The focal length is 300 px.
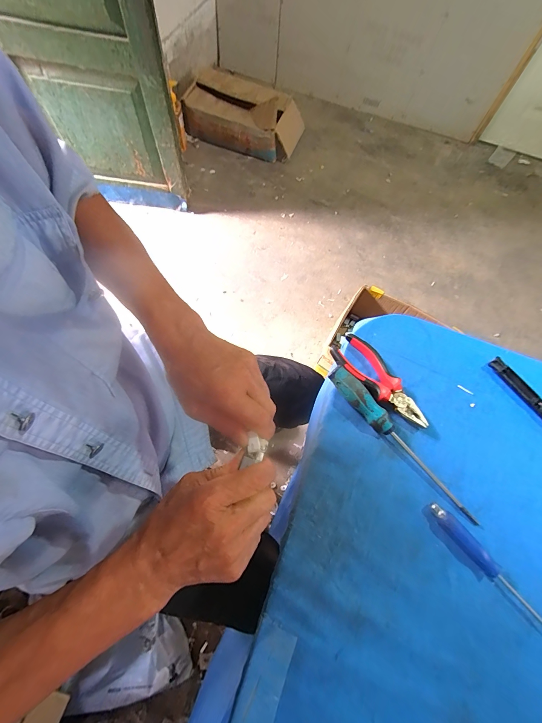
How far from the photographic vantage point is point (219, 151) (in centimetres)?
150.2

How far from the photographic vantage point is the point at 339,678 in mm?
299

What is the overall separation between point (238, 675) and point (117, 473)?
439 millimetres

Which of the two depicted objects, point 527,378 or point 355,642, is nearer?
point 355,642

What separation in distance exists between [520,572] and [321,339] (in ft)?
2.917

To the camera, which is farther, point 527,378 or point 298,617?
point 527,378

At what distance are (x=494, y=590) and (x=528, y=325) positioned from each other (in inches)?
51.09

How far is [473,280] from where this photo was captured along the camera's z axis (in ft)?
4.293

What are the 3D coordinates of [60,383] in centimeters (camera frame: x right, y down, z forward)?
(-17.3, 1.8, 24.7)

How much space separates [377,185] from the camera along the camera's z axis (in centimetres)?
149.8

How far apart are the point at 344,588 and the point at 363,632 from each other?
0.133ft

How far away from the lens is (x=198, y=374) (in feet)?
0.927

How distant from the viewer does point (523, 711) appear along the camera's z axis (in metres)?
0.302

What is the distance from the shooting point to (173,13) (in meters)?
1.328

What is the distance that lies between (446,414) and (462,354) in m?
0.101

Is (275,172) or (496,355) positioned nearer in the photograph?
(496,355)

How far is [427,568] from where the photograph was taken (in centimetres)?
34.5

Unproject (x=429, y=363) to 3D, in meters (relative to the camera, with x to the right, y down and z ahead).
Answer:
(0.233, 0.002, 0.441)

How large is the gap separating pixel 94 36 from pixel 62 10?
0.076m

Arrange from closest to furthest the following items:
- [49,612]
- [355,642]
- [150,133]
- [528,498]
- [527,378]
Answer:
[49,612] < [355,642] < [528,498] < [527,378] < [150,133]

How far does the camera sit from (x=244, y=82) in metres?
1.485

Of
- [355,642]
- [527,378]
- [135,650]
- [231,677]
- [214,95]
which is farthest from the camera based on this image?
[214,95]

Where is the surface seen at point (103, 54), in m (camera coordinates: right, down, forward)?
(-0.482, -0.882, 0.860)
